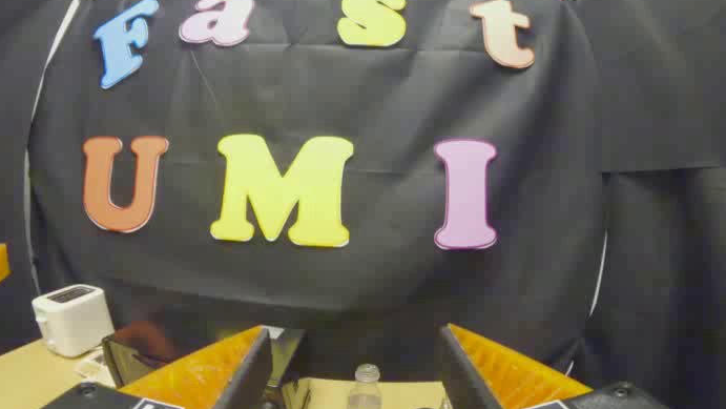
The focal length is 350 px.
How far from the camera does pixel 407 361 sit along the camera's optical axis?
0.773 m

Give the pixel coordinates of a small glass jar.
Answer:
(364, 401)

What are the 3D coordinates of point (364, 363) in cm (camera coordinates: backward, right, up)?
(-77.2, 0.6, -45.8)

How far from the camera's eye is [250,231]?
79.3cm

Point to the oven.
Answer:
(275, 390)

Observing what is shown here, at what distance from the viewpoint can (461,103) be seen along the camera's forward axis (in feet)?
2.617

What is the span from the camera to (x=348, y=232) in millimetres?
791

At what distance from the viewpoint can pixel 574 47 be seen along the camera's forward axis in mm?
776

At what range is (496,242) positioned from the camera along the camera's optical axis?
0.780 meters

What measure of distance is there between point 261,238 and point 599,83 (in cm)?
106.8

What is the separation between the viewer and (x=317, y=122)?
0.803m

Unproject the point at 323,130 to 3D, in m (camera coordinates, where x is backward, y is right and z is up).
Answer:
(-0.802, -0.097, 0.204)

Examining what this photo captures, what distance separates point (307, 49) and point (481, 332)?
951mm

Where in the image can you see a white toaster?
(71, 319)

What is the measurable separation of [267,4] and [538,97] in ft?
2.698

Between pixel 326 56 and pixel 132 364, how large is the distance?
899mm

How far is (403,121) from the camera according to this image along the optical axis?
799 millimetres
